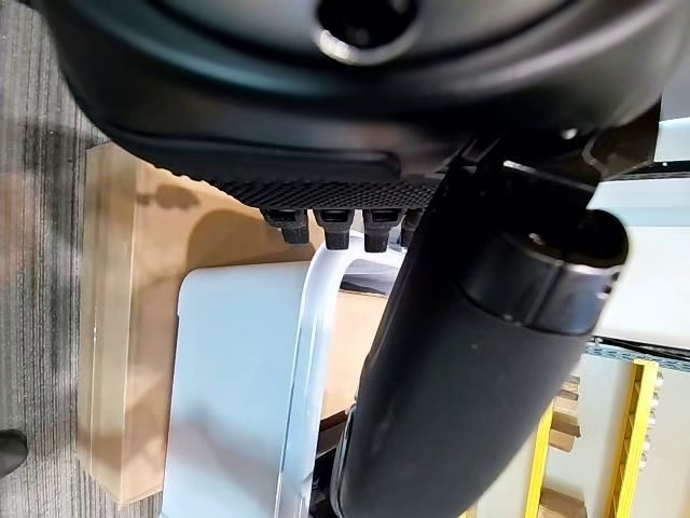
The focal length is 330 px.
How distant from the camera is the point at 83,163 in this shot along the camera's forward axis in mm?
485

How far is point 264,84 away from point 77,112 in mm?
618

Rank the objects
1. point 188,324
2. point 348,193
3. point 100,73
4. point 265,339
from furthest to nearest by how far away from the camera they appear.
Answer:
point 188,324, point 265,339, point 348,193, point 100,73

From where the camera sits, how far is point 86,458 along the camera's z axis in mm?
493

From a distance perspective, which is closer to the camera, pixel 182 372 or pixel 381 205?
pixel 381 205

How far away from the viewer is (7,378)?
442 millimetres

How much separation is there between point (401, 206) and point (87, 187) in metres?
0.579

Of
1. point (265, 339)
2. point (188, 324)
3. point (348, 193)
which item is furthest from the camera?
point (188, 324)

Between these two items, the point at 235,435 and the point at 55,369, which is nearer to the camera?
the point at 235,435

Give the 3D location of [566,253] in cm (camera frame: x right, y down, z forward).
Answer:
(3.1, -0.3, 4.9)

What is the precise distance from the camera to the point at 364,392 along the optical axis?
0.263ft

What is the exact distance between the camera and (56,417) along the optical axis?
0.495m

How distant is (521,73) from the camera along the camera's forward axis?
0.131 feet

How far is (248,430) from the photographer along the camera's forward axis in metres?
0.340

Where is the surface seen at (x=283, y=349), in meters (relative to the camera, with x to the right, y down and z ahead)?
(-0.073, 0.073, 0.308)

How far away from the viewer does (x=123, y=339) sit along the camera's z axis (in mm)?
426

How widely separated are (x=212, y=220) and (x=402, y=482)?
1.568ft

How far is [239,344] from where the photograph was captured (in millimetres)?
359

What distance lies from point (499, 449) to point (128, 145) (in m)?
0.091

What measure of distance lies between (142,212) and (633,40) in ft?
1.596

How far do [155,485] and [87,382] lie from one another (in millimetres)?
181

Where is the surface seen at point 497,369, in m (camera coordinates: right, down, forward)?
(0.024, 0.018, 0.059)

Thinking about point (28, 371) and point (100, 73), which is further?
point (28, 371)
